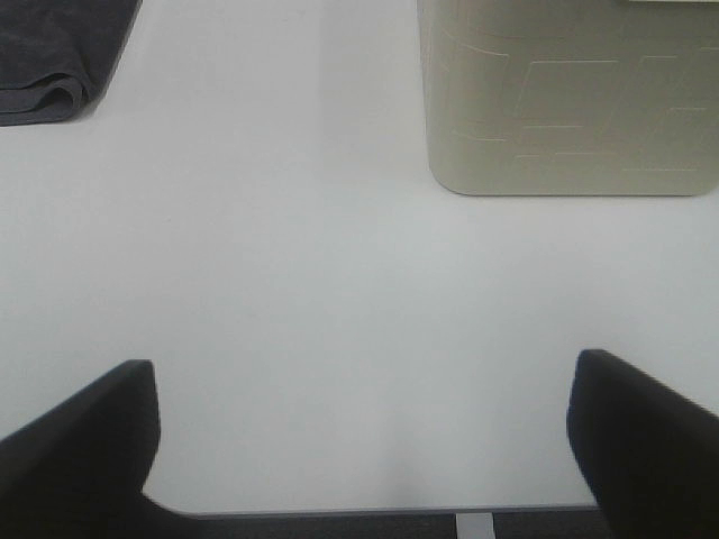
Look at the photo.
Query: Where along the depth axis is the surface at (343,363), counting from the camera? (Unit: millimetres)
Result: 350 mm.
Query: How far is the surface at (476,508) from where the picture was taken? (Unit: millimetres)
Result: 305 mm.
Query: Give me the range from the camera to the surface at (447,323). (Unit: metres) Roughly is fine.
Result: 0.36 m.
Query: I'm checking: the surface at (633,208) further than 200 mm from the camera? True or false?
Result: True.
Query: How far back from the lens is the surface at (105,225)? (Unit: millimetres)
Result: 410 mm.
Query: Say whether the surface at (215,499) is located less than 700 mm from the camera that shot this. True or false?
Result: True.
